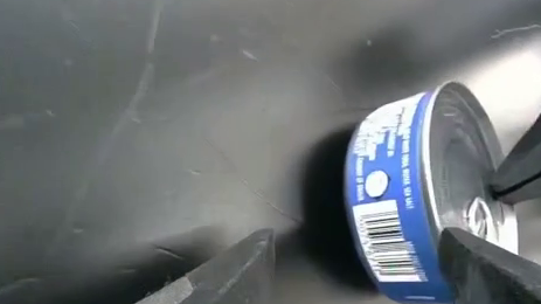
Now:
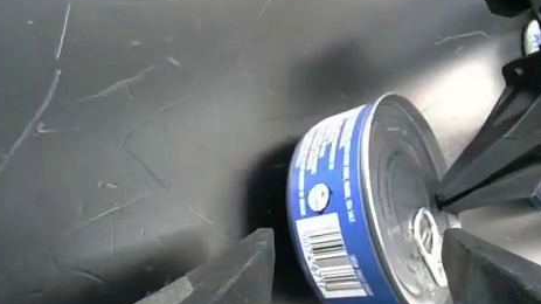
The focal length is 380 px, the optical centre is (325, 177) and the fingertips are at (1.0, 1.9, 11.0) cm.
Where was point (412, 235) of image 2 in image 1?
[467, 223]
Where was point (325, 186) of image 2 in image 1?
[383, 173]
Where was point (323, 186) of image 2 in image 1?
[381, 172]
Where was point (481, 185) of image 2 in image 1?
[540, 175]
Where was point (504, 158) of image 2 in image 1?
out of view
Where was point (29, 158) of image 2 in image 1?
[125, 145]
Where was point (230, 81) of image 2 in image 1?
[295, 71]
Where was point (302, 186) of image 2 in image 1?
[360, 172]
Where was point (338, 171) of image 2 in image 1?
[397, 158]
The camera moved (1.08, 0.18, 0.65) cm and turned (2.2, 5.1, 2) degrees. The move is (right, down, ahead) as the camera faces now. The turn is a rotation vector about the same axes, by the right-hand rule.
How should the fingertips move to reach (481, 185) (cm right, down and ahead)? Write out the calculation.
Same point in image 1: (540, 175)
Lens distortion: small
Corrected for the turn = (540, 175) rotated by (-2.2, -5.1, -2) degrees = (497, 183)
Parallax in x = 497 - 481 = 16 px
Pixels from centre = 497 - 325 = 172 px
Depth = (focal length × move right - pixels from centre × move ahead) / parallax = (380 × 1.08 - 172 × 0.65) / 16 = (410.4 - 111.8) / 16 = 298.6 / 16 = 18.7 cm
Right of the camera = (x - centre x) × depth / focal length = (481 - 325) × 18.7 / 380 = 7.7 cm
Down from the camera = (y - centre y) × depth / focal length = (185 - 177) × 18.7 / 380 = 0.4 cm
From the fingertips = (right, down, depth) - fingertips = (7.7, 0.4, 18.7) - (1.0, 1.9, 11.0) = (6.7, -1.5, 7.7) cm
Between the fingers? no
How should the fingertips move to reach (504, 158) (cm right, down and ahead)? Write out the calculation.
Same point in image 1: out of view, so can't triangulate
Depth ≈ 17.1 cm
Right of the camera = (x - centre x) × depth / focal length = (504 - 325) × 17.1 / 380 = 8.1 cm
Down from the camera = (y - centre y) × depth / focal length = (158 - 177) × 17.1 / 380 = -0.9 cm
From the fingertips = (right, down, depth) - fingertips = (8.1, -0.9, 17.1) - (1.0, 1.9, 11.0) = (7.1, -2.8, 6.1) cm
Between the fingers? no
